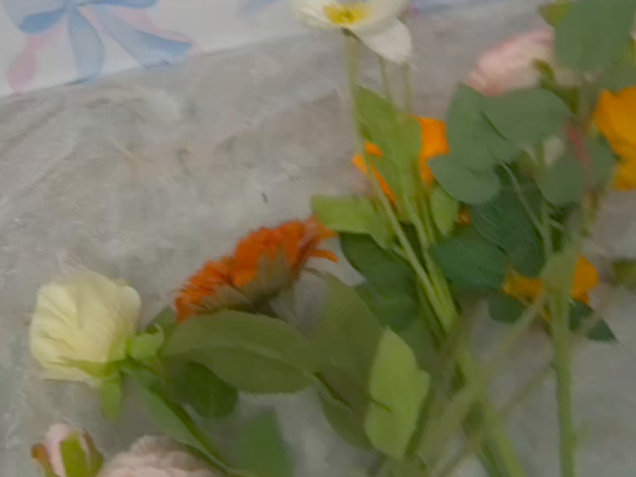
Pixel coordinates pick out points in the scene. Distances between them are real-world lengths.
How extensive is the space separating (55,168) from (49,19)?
0.457 feet

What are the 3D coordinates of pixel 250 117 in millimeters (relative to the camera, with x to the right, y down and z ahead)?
(-58, -93, 467)

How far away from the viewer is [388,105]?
1.210 feet

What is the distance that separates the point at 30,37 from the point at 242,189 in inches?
10.17

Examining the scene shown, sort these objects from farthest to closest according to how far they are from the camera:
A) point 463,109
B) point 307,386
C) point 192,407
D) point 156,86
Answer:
1. point 156,86
2. point 463,109
3. point 307,386
4. point 192,407

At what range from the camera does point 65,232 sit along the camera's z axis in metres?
0.41

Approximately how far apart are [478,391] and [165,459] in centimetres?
16.6

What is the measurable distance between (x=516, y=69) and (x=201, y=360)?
247 mm

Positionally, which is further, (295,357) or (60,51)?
(60,51)

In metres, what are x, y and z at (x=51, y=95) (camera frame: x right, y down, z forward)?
(-0.250, -0.125, 0.492)

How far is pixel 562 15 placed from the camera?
0.36 m

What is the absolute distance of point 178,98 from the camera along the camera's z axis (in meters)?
0.48

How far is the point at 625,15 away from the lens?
0.35 m

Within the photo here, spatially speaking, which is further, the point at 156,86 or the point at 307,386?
the point at 156,86

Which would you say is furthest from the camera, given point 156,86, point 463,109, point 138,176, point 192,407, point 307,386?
point 156,86

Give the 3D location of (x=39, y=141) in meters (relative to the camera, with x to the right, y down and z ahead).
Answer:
(-0.245, -0.080, 0.462)

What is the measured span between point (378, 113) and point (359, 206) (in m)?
0.06

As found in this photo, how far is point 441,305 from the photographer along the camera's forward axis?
0.35 meters

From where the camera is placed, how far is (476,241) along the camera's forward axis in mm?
358

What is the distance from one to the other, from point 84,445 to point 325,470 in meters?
0.13

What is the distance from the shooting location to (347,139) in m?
0.45

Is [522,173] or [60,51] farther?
[60,51]

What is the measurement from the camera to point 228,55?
0.51 metres
